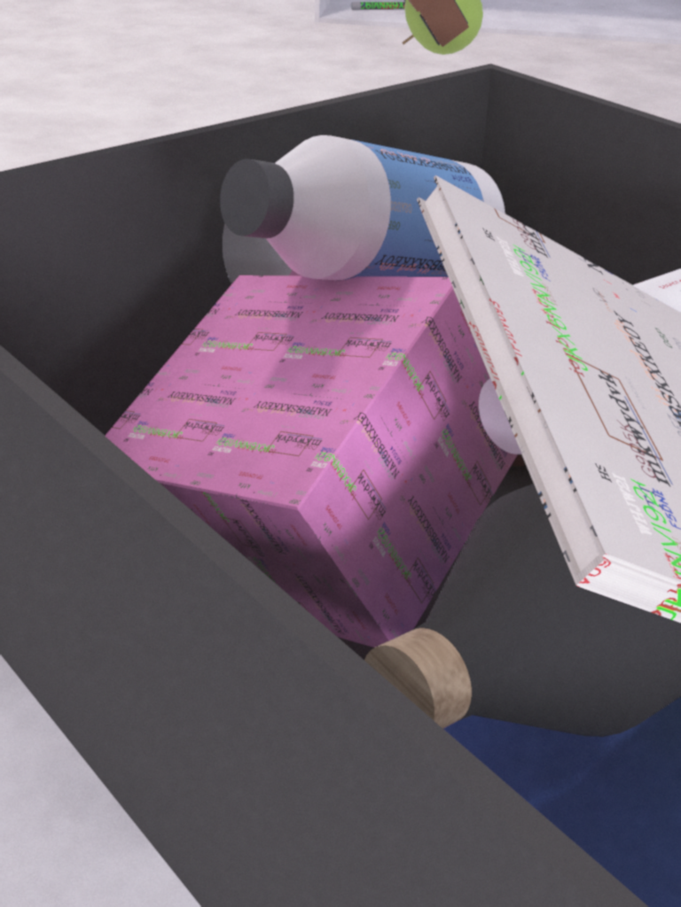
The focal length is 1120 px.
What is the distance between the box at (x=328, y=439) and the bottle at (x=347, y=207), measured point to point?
About 10.3 cm.
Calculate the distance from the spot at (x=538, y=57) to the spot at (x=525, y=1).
About 26.9 cm.
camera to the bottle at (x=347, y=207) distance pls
About 45.0 cm.
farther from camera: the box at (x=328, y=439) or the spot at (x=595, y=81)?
The spot at (x=595, y=81).
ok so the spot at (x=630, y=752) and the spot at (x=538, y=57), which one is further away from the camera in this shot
The spot at (x=538, y=57).
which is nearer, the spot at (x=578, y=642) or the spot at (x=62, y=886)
The spot at (x=578, y=642).
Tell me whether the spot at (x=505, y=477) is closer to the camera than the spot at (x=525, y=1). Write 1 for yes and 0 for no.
1
